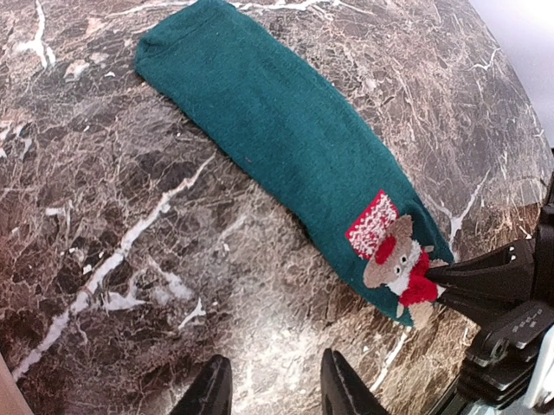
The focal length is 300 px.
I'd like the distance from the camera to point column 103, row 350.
11.6 centimetres
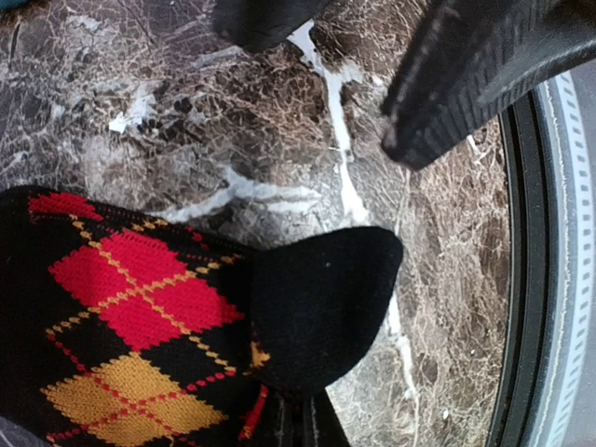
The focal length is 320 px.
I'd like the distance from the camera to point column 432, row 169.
12.4 centimetres
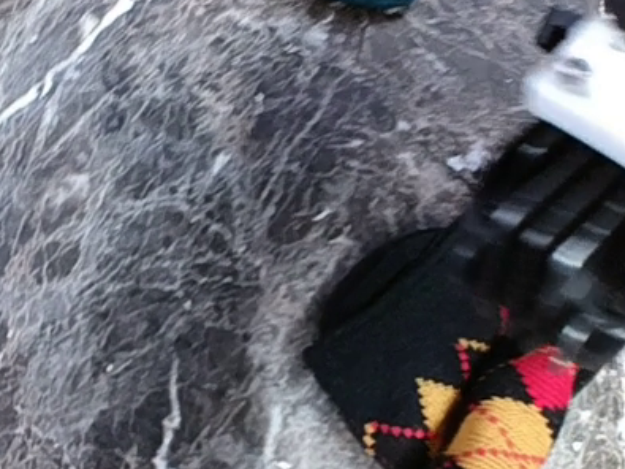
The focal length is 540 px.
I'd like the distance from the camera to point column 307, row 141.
19.8 centimetres
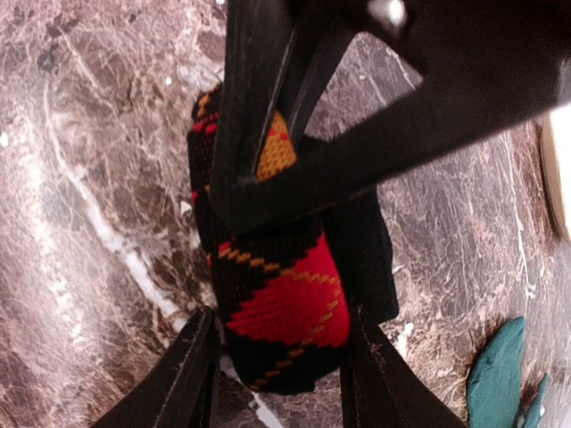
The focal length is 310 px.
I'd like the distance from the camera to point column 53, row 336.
7.5 centimetres
